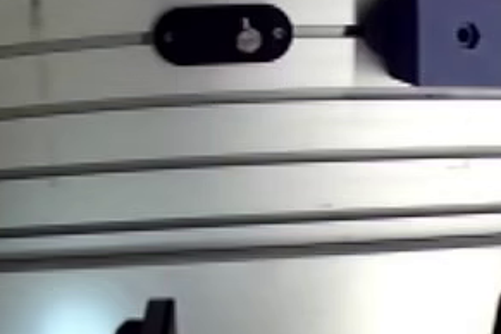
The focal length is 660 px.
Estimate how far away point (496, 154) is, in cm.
52.9
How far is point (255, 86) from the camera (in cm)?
50.3
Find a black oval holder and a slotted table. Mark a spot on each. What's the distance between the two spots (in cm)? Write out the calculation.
Black oval holder: at (183, 37), depth ≈ 47.8 cm
Slotted table: at (322, 181), depth ≈ 52.9 cm
Gap in the image plane ≈ 15.2 cm
Depth gap = 52.9 - 47.8 = 5.1 cm
Total distance = √(gap in the image plane² + depth gap²) = √(15.2² + 5.1²) = 16.0 cm
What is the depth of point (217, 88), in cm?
50.3
